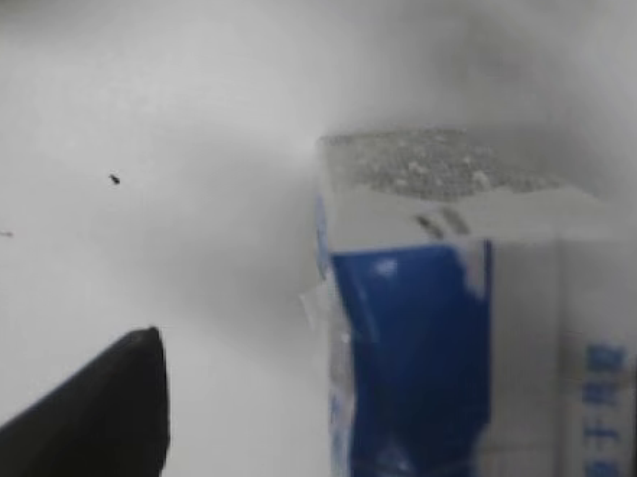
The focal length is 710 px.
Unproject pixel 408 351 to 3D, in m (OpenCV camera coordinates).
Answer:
(0.010, 0.012, 0.078)

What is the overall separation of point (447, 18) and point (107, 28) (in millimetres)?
86

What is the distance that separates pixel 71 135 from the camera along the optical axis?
181mm

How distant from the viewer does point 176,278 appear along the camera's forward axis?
192 millimetres

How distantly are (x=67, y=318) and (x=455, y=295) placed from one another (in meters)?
0.141

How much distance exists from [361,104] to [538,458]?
0.387 ft

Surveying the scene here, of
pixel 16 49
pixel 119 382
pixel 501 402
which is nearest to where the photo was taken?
pixel 501 402

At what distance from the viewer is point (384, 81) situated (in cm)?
18.3

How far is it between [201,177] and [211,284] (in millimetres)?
29

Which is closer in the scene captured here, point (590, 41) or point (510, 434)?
point (510, 434)

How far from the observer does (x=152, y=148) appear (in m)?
0.183

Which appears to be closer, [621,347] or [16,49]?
[621,347]

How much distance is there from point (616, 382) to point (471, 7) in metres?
0.123

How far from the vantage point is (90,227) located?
0.612 feet

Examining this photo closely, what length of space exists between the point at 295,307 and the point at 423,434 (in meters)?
0.117

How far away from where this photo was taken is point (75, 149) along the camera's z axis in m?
0.182

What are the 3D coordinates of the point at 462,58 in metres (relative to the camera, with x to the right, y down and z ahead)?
(0.038, -0.047, 0.184)

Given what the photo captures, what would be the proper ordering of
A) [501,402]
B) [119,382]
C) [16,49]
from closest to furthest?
[501,402]
[119,382]
[16,49]

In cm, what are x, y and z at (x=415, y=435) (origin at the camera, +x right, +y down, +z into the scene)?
(1.1, 2.2, 8.1)

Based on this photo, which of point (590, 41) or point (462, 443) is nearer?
point (462, 443)

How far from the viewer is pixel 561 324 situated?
0.264 ft

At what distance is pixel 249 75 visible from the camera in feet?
0.593

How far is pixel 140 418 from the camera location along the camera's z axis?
0.110 metres
